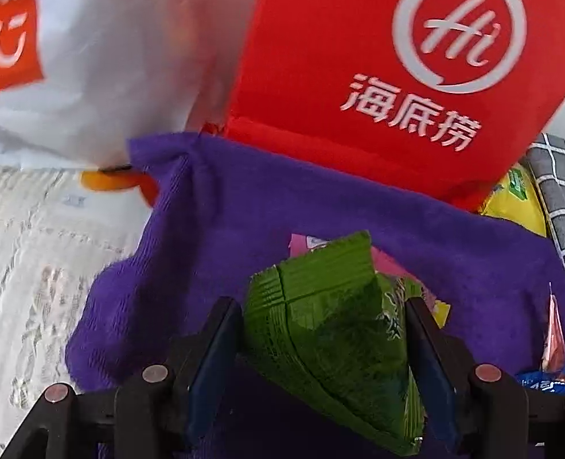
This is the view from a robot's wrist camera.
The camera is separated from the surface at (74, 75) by 0.144 m.
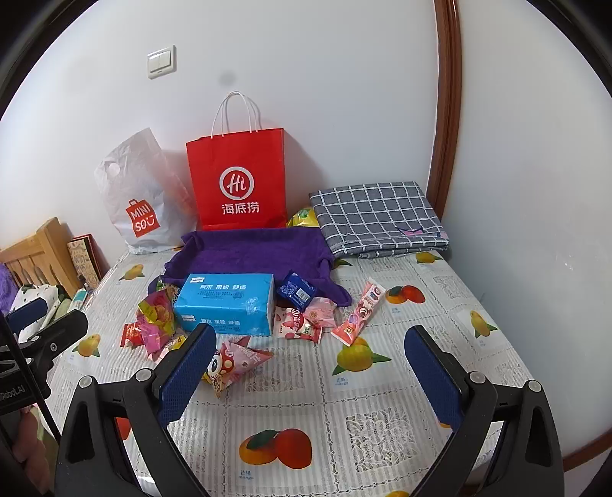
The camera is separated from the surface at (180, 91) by 0.432 m.
